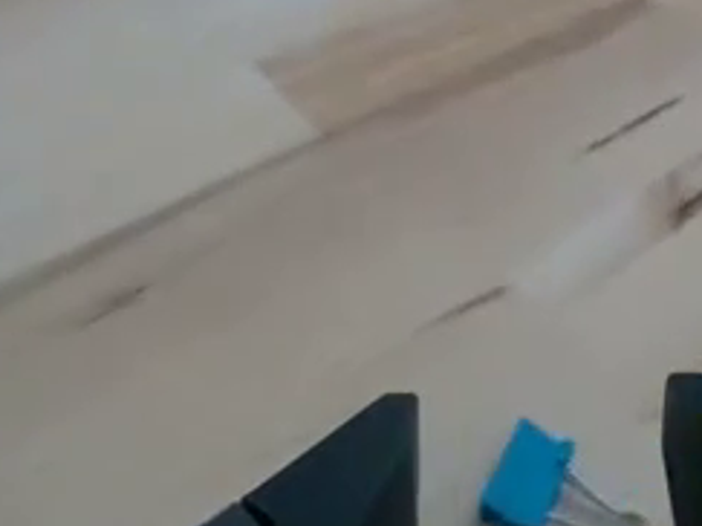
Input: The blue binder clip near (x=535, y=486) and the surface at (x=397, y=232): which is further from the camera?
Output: the surface at (x=397, y=232)
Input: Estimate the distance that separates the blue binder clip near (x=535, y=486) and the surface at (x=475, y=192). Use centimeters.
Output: ~5.9 centimeters
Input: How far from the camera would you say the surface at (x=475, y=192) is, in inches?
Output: ~6.7 inches
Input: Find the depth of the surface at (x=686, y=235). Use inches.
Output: ~6.6 inches
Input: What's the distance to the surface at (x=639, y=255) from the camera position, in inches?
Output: ~6.5 inches
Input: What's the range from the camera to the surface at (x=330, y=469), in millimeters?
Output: ~79 millimeters
